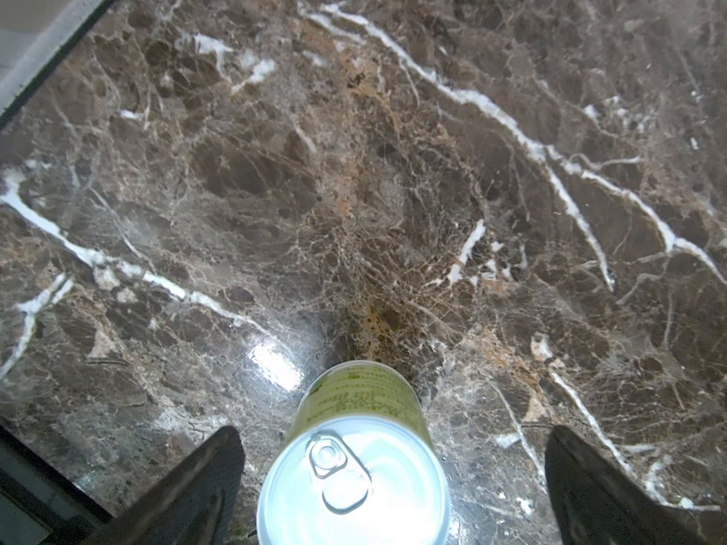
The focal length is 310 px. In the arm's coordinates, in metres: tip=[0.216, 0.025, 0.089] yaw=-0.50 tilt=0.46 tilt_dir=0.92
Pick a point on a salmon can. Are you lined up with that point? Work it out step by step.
Salmon can: at (354, 485)
Going straight down, the gripper lands at: (382, 405)
Error right in the image: about -0.012 m
Error up in the image: about -0.026 m
Image right, in the arm's axes = (cos(yaw), sin(yaw)) = (cos(-0.50), sin(-0.50)) = (0.878, -0.479)
Image up, in the arm's axes = (-sin(yaw), cos(yaw)) = (0.479, 0.878)
Move = error right * image right + error up * image up = -0.012 * (0.878, -0.479) + (-0.026) * (0.479, 0.878) = (-0.023, -0.017) m
New position = tip + move = (0.216, 0.025) + (-0.023, -0.017) = (0.193, 0.008) m
Length of the move = sqrt((-0.023)^2 + (-0.017)^2) = 0.029 m
Lined up (within 0.02 m)? 0.029 >= 0.02, so no
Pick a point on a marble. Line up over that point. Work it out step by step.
Marble: at (509, 197)
Going straight down, the gripper lands at: (382, 405)
Error right in the image: about 0.078 m
Error up in the image: about 0.091 m
Image right, in the arm's axes = (cos(yaw), sin(yaw)) = (cos(-0.50), sin(-0.50)) = (0.878, -0.479)
Image up, in the arm's axes = (-sin(yaw), cos(yaw)) = (0.479, 0.878)
Move = error right * image right + error up * image up = 0.078 * (0.878, -0.479) + 0.091 * (0.479, 0.878) = (0.112, 0.043) m
New position = tip + move = (0.216, 0.025) + (0.112, 0.043) = (0.328, 0.068) m
Length of the move = sqrt(0.112^2 + 0.043^2) = 0.120 m
Already lined up (within 0.02 m)? 0.120 >= 0.02, so no
